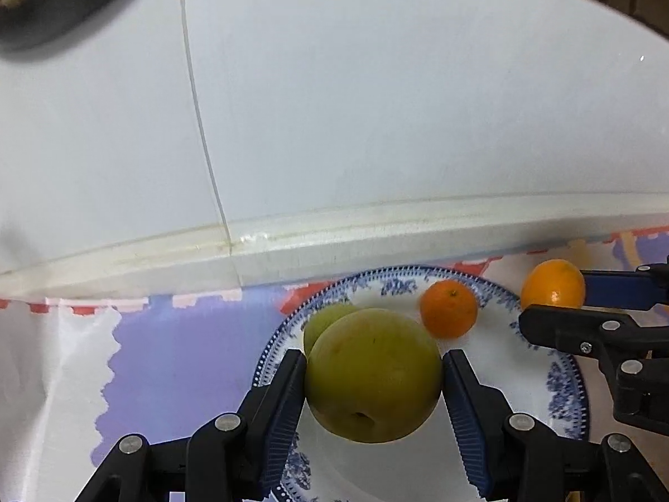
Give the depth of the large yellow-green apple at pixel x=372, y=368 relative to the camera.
about 100 mm
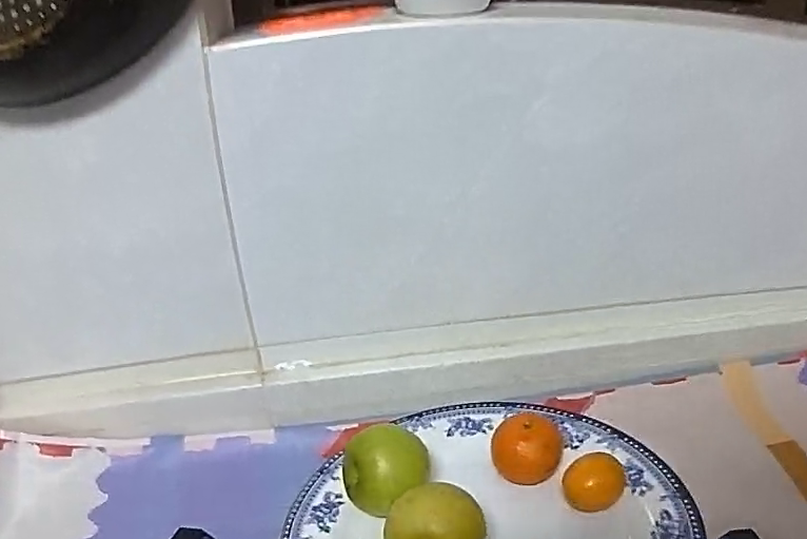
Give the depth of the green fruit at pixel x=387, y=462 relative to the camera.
about 327 mm
